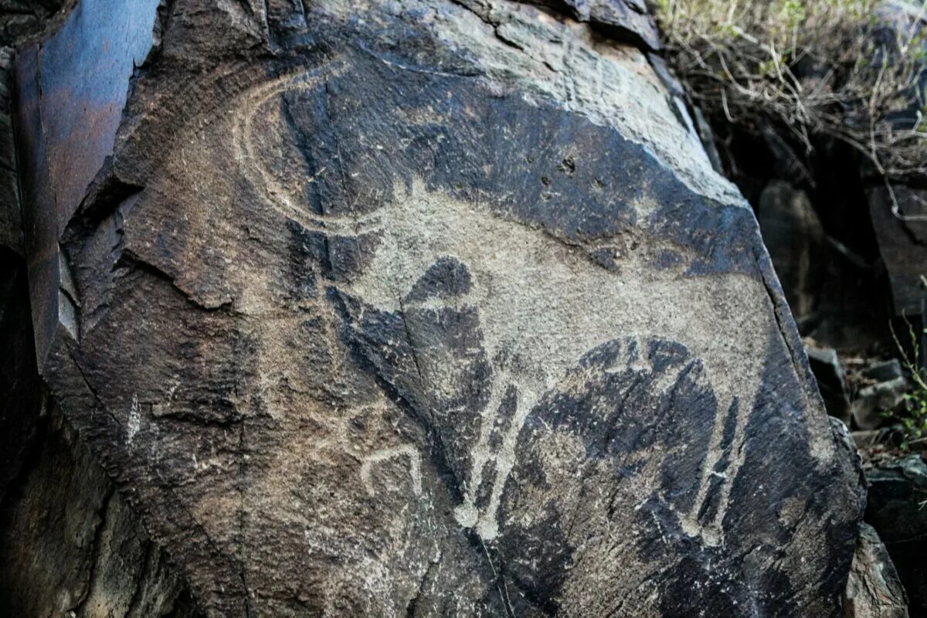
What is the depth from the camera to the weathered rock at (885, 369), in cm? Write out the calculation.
Edges: (863, 375), (901, 367)
True span across the view ≈ 15.2 cm
Span in pixels = √((901 - 863)² + (375 - 367)²) = 39 px
Focal length ≈ 890 px
Distance = focal length × true span / span in pixels = 890 × 15.2 / 39 = 346.9 cm
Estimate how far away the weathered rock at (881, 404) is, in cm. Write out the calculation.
Edges: (903, 377), (856, 426)
True span across the view ≈ 26.0 cm
Span in pixels = √((903 - 856)² + (426 - 377)²) = 68 px
Distance = focal length × true span / span in pixels = 890 × 26.0 / 68 = 340.3 cm
